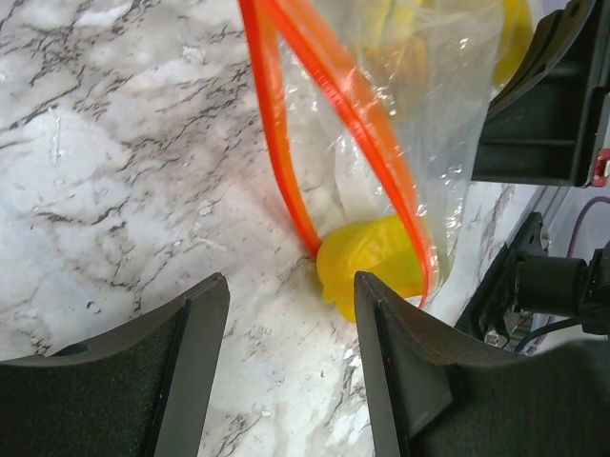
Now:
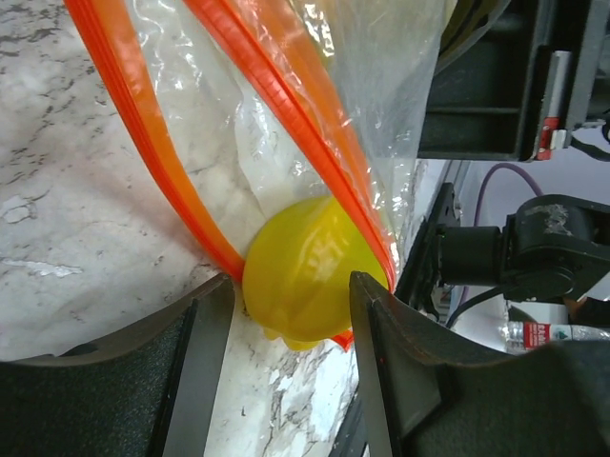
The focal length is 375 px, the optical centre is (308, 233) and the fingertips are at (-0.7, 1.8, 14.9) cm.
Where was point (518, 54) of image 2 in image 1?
[575, 95]
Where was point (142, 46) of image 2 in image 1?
[285, 97]
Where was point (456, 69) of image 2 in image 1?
[517, 107]
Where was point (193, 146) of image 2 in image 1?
[308, 171]
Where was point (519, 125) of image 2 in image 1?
[575, 155]
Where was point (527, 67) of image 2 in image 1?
[583, 105]
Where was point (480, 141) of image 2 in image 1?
[539, 168]
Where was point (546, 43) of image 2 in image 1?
[602, 85]
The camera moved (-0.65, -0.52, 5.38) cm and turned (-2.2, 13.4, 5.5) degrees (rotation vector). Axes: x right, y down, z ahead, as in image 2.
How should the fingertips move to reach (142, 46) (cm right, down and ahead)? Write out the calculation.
In image 1: (285, 97)
Lens distortion: small
With the camera's turn undone = (285, 97) rotated by (2.2, -13.4, -5.5) degrees = (178, 81)
Disparity in x = 178 − 142 = 36 px
Pixels from centre = 178 − 308 = -130 px
Depth = (focal length × move right − pixels from centre × move ahead) ÷ disparity = (375 × (-0.65) − (-130) × 5.38) ÷ 36 = (-243.75 − (-699.4)) ÷ 36 = 455.65 ÷ 36 = 12.7 cm
Right of the camera ≈ -5.7 cm
Down from the camera ≈ -6.5 cm
Offset = (right, down, depth) − fingertips = (-5.7, -6.5, 12.7) − (-0.7, 1.8, 14.9) = (-5.0, -8.3, -2.2) cm
Is that point where the fingertips would close? no
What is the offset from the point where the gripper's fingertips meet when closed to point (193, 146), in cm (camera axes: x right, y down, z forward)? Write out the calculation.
In image 1: (308, 171)
Lens distortion: small, but the shift is too small to rely on once the turn is undone
Depth ≈ 15.1 cm
Right of the camera = (x − centre x) × depth ÷ focal length = (193 − 308) × 15.1 ÷ 375 = -4.6 cm
Down from the camera = (y − centre y) × depth ÷ focal length = (146 − 233) × 15.1 ÷ 375 = -3.5 cm
Offset = (right, down, depth) − fingertips = (-4.6, -3.5, 15.1) − (-0.7, 1.8, 14.9) = (-3.9, -5.3, 0.2) cm
Is that point where the fingertips would close? no
